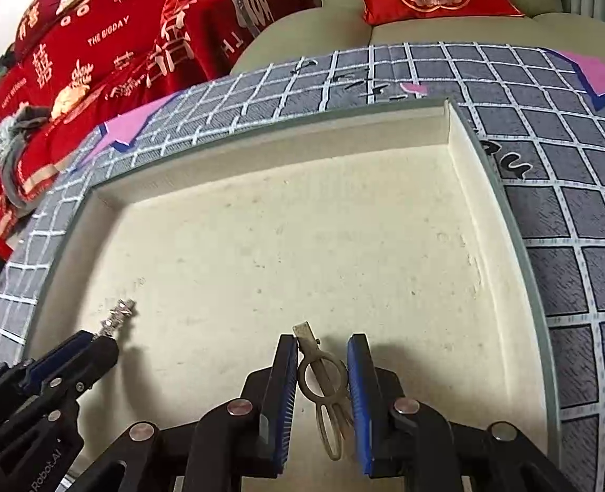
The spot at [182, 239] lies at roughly 7.8 inches from the camera.
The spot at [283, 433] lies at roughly 2.7 inches from the camera.
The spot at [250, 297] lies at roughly 6.2 inches from the camera.
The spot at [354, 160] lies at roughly 7.6 inches from the camera.
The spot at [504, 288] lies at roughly 4.4 inches from the camera.
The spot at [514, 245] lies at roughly 4.1 inches from the camera.
